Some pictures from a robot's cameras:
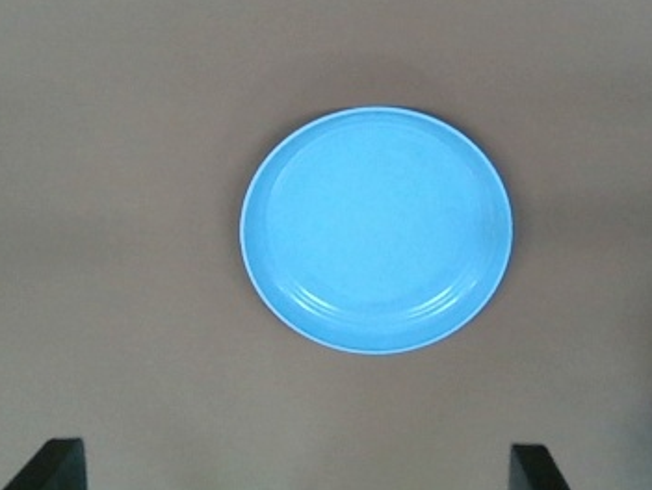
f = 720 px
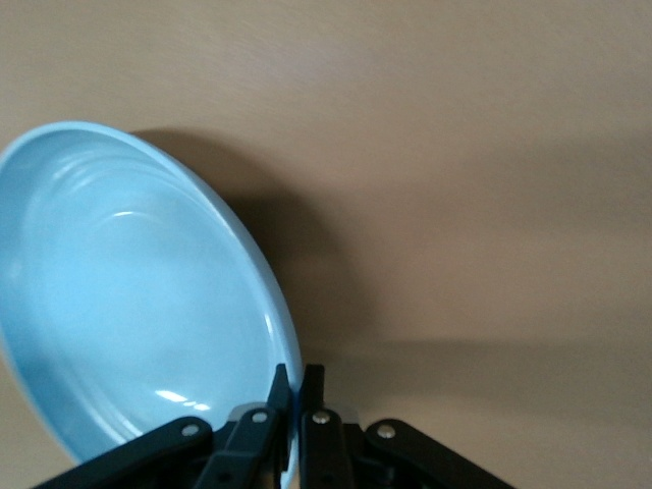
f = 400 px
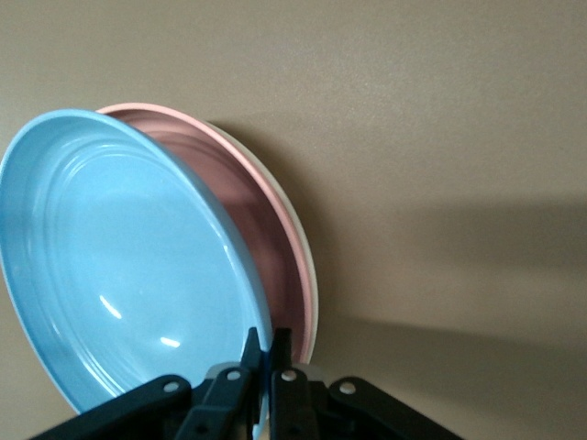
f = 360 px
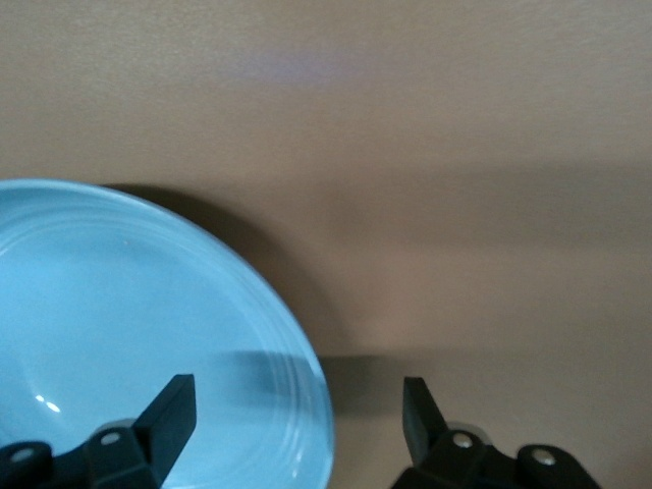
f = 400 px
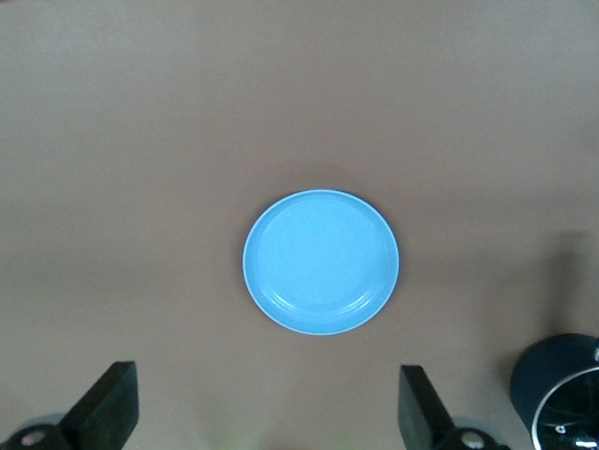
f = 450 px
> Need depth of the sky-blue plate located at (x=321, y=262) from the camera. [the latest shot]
Judging by eye, the sky-blue plate located at (x=321, y=262) is 58 cm from the camera.
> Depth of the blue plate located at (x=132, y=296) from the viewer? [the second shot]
The picture puts the blue plate located at (x=132, y=296) at a depth of 20 cm.
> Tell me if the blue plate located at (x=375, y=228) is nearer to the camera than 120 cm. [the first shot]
Yes.
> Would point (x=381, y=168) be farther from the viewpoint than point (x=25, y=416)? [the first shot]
No.
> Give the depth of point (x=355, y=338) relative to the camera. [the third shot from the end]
The camera is separated from point (x=355, y=338) by 20 cm.
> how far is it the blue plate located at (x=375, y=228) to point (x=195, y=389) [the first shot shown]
The straight-line distance between the blue plate located at (x=375, y=228) and point (x=195, y=389) is 21 cm.
